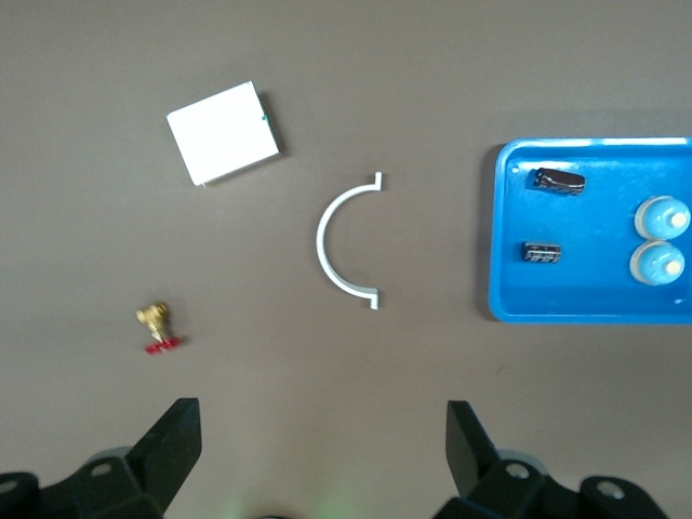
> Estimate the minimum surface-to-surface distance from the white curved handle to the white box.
10 cm
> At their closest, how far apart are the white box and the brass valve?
20 cm
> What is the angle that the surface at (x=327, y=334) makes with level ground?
0°
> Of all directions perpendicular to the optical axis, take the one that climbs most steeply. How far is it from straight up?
81°
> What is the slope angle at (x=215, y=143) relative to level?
0°
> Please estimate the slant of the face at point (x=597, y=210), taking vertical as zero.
90°
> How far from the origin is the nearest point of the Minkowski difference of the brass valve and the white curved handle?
25 cm
